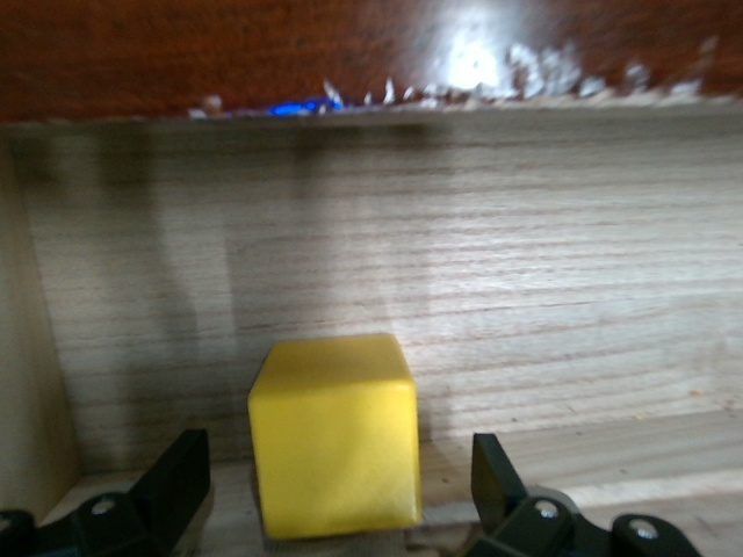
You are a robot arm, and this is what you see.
**Question:** wrist view, fingers at the block at (336,436), up or down? Return JSON.
**Answer:** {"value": "up"}

**Question:** What's the z-distance of the block at (336,436) from the camera? Answer in mm. No need to be exact. Return JSON.
**Answer:** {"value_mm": 134}

**Question:** My fingers vs the block at (336,436): how far apart, left to right? Answer in mm. No need to be exact. Return JSON. Use signs: + is left.
**Answer:** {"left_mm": 1}

